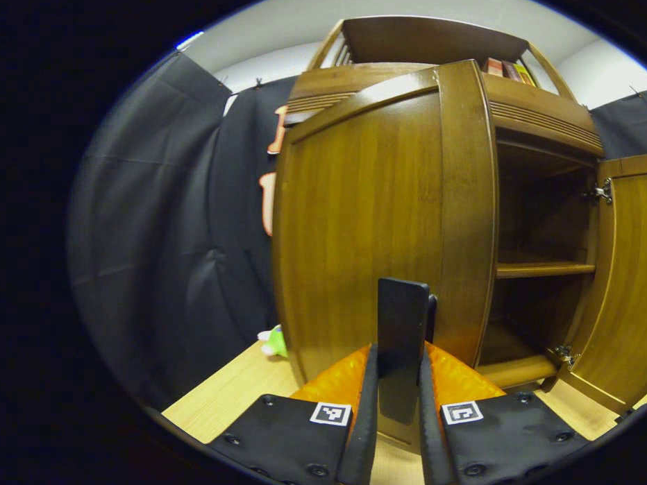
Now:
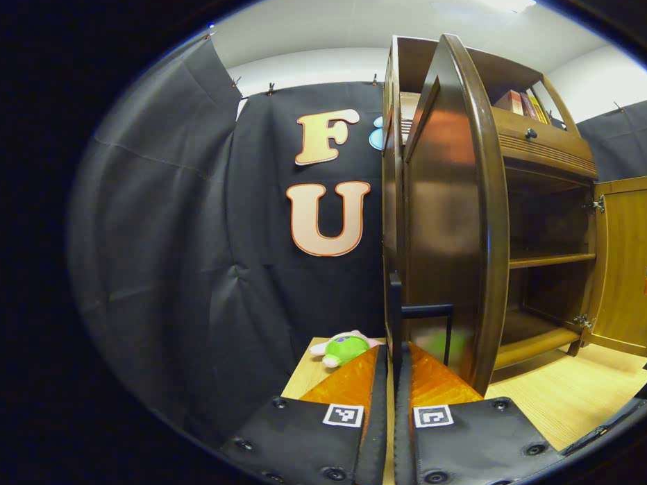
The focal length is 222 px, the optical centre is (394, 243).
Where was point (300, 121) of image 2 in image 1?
[278, 111]
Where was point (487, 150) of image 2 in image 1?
moved
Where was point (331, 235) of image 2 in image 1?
hidden
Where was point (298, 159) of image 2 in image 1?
[270, 149]
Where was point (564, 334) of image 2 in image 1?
[541, 366]
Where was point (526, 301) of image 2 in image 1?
[511, 313]
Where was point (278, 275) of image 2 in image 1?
[253, 260]
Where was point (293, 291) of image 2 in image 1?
[266, 277]
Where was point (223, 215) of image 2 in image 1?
[206, 203]
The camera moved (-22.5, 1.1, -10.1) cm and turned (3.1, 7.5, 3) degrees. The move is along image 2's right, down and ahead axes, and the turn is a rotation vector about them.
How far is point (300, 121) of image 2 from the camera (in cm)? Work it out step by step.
In image 1: (278, 111)
Lens distortion: too large to triangulate
Depth ≈ 78.3 cm
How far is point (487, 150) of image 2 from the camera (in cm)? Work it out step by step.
In image 1: it moved, so can't triangulate
Depth ≈ 9.3 cm
